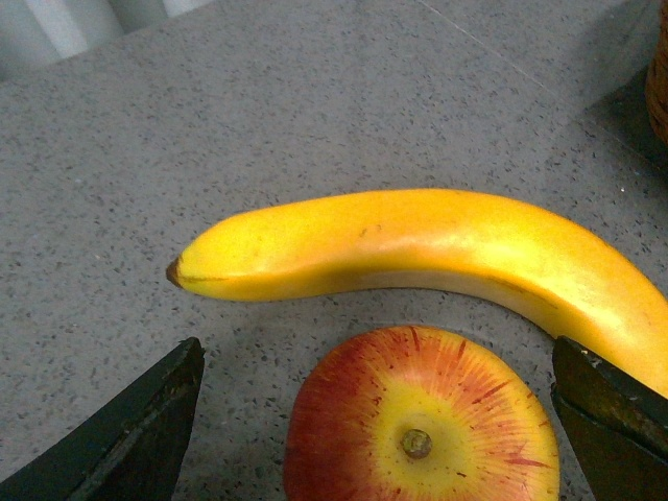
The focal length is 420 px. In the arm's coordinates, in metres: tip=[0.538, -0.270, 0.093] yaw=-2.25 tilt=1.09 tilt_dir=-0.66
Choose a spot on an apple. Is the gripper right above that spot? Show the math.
Apple: pixel (423, 423)
Going straight down, the gripper lands at: (369, 348)
Offset right in the picture ≈ 0.012 m
Offset up in the picture ≈ -0.018 m
Picture right, in the arm's axes = (cos(yaw), sin(yaw)) = (cos(-2.25), sin(-2.25)) = (-0.628, -0.778)
Picture up, in the arm's axes = (-sin(yaw), cos(yaw)) = (0.778, -0.628)
Move = offset right · picture right + offset up · picture up = 0.012 · (-0.628, -0.778) + (-0.018) · (0.778, -0.628) = (-0.022, 0.002) m
New position = tip + move = (0.538, -0.270) + (-0.022, 0.002) = (0.516, -0.268) m
Length of the move = √((-0.022)² + 0.002²) = 0.022 m
Lined up (within 0.02 m)? 0.022 ≥ 0.02, so no
